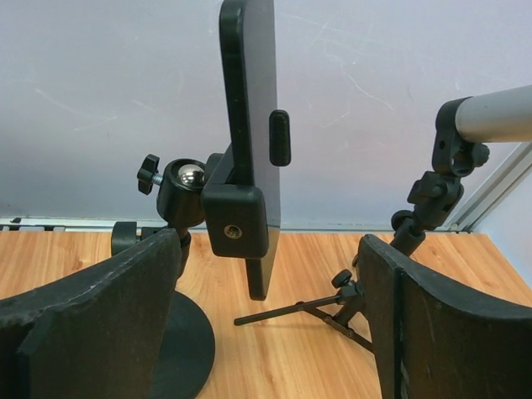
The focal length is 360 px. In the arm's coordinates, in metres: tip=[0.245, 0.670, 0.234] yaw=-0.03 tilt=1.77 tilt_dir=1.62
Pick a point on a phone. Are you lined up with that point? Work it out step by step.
Phone: at (242, 188)
Going straight down, the gripper lands at: (265, 243)
Error right in the image ≈ -0.015 m
Error up in the image ≈ 0.009 m
Image right, in the arm's axes = (cos(yaw), sin(yaw)) = (cos(-0.03), sin(-0.03)) = (1.000, -0.030)
Image up, in the arm's axes = (-sin(yaw), cos(yaw)) = (0.030, 1.000)
Move = error right × image right + error up × image up = -0.015 × (1.000, -0.030) + 0.009 × (0.030, 1.000) = (-0.015, 0.009) m
New position = tip + move = (0.245, 0.670) + (-0.015, 0.009) = (0.230, 0.679) m
Distance to move = √((-0.015)² + 0.009²) = 0.017 m
Lined up (within 0.02 m)? 0.017 < 0.02, so yes
